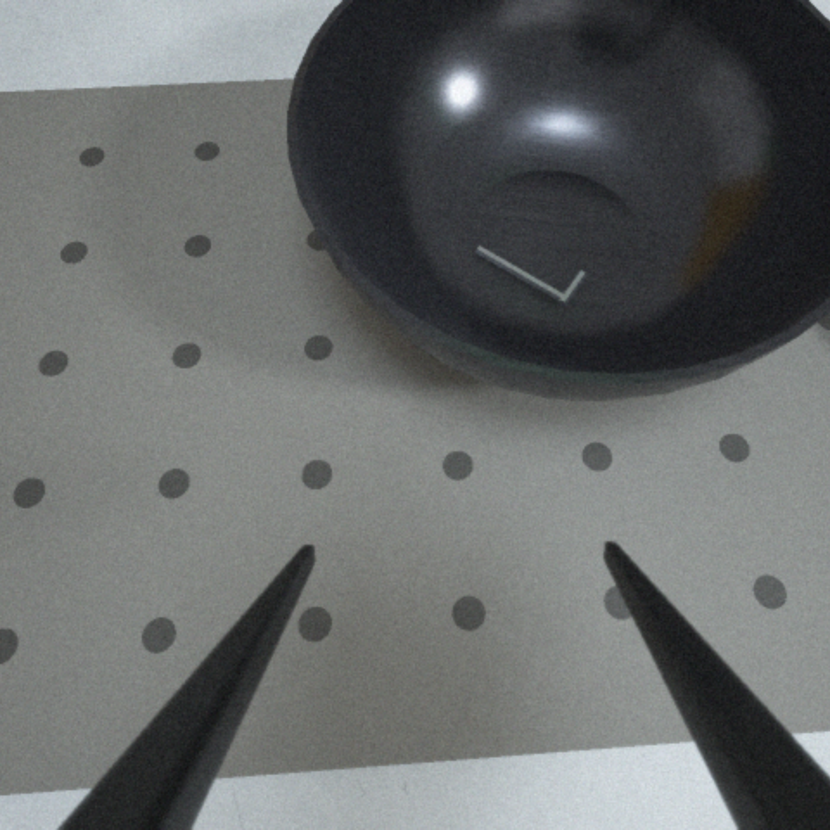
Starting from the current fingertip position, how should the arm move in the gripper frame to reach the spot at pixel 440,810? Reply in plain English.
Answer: 0.5 centimeters to the left, 10.5 centimeters down and 3.9 centimeters forward in the hand's frame.
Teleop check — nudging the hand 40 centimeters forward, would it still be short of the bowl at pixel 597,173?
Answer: Nope.
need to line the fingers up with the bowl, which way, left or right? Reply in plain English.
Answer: The answer is right.
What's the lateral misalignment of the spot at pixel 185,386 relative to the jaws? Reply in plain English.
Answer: About 10.3 centimeters to the left.
